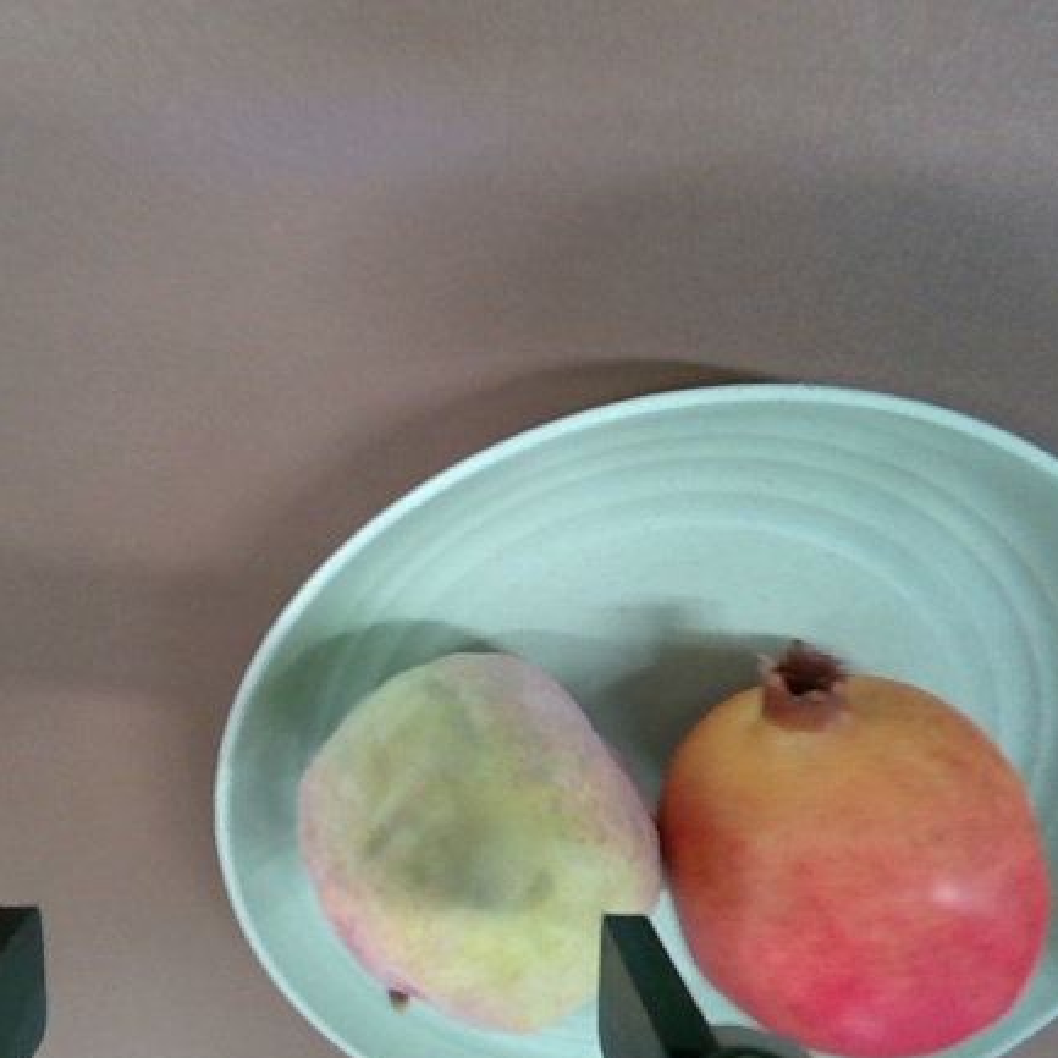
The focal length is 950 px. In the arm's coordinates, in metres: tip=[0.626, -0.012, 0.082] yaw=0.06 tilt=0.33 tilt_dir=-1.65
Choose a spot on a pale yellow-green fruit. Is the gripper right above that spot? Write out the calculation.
Pale yellow-green fruit: pixel (477, 839)
Where the gripper would land: (343, 827)
Error right in the picture: about 0.026 m
Error up in the picture: about 0.003 m
Picture right, in the arm's axes = (cos(yaw), sin(yaw)) = (cos(0.06), sin(0.06)) = (0.998, 0.060)
Picture up, in the arm's axes = (-sin(yaw), cos(yaw)) = (-0.060, 0.998)
Move = error right * picture right + error up * picture up = 0.026 * (0.998, 0.060) + 0.003 * (-0.060, 0.998) = (0.026, 0.005) m
Target = tip + move = (0.626, -0.012) + (0.026, 0.005) = (0.652, -0.007) m
Distance to move = sqrt(0.026^2 + 0.005^2) = 0.026 m
Lined up (within 0.02 m)? 0.026 >= 0.02, so no
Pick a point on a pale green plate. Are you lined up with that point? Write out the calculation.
Pale green plate: pixel (704, 526)
Where the gripper would land: (343, 827)
Error right in the picture: about 0.078 m
Error up in the picture: about 0.045 m
Picture right, in the arm's axes = (cos(yaw), sin(yaw)) = (cos(0.06), sin(0.06)) = (0.998, 0.060)
Picture up, in the arm's axes = (-sin(yaw), cos(yaw)) = (-0.060, 0.998)
Move = error right * picture right + error up * picture up = 0.078 * (0.998, 0.060) + 0.045 * (-0.060, 0.998) = (0.075, 0.050) m
Target = tip + move = (0.626, -0.012) + (0.075, 0.050) = (0.701, 0.038) m
Distance to move = sqrt(0.075^2 + 0.050^2) = 0.090 m
Lined up (within 0.02 m)? 0.090 >= 0.02, so no
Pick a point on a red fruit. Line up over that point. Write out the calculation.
Red fruit: pixel (858, 861)
Where the gripper would land: (343, 827)
Error right in the picture: about 0.097 m
Error up in the picture: about 0.001 m
Picture right, in the arm's axes = (cos(yaw), sin(yaw)) = (cos(0.06), sin(0.06)) = (0.998, 0.060)
Picture up, in the arm's axes = (-sin(yaw), cos(yaw)) = (-0.060, 0.998)
Move = error right * picture right + error up * picture up = 0.097 * (0.998, 0.060) + 0.001 * (-0.060, 0.998) = (0.097, 0.007) m
Target = tip + move = (0.626, -0.012) + (0.097, 0.007) = (0.723, -0.005) m
Distance to move = sqrt(0.097^2 + 0.007^2) = 0.097 m
Already lined up (within 0.02 m)? 0.097 >= 0.02, so no
